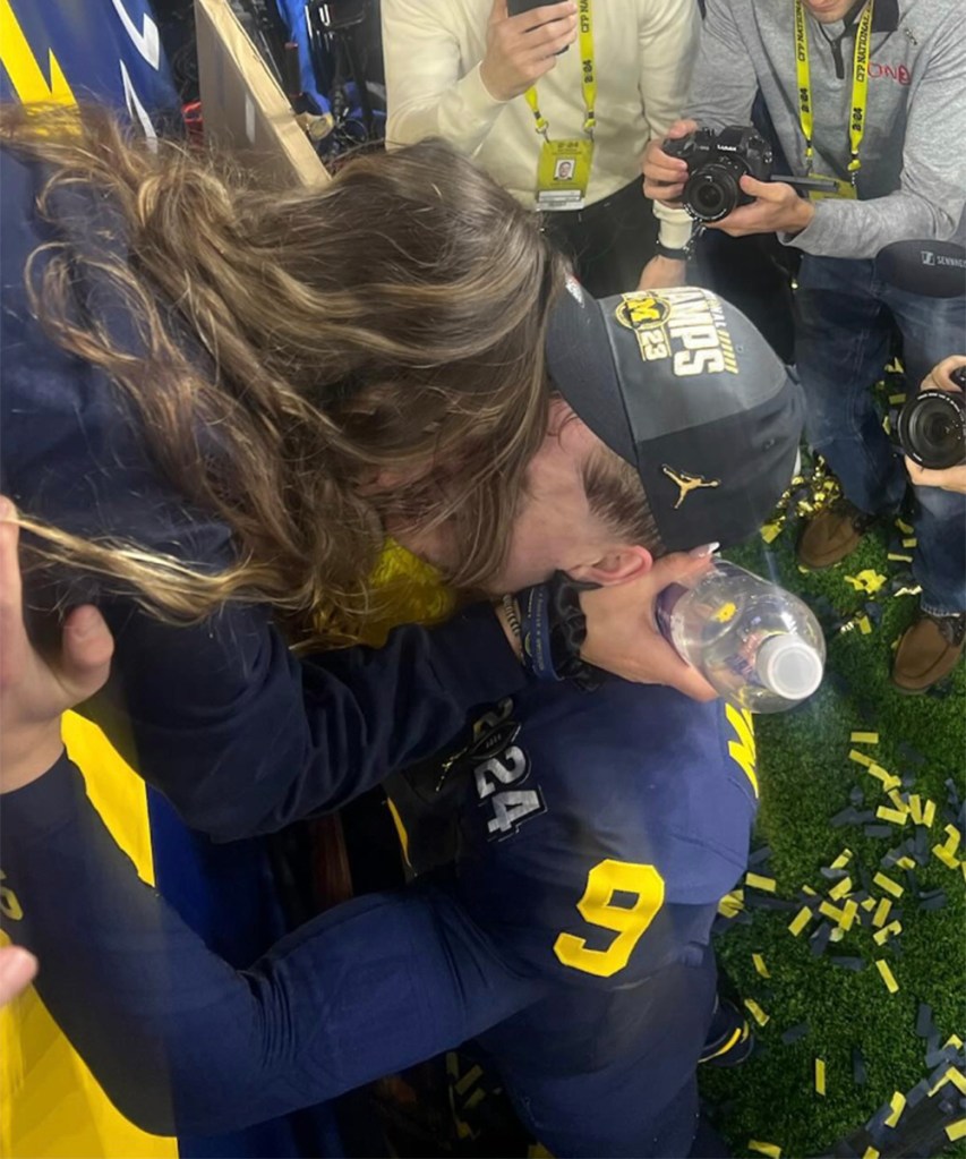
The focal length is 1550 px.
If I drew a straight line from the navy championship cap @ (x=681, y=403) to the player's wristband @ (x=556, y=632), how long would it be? 22.9 cm
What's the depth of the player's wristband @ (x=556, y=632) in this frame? 129.5 cm
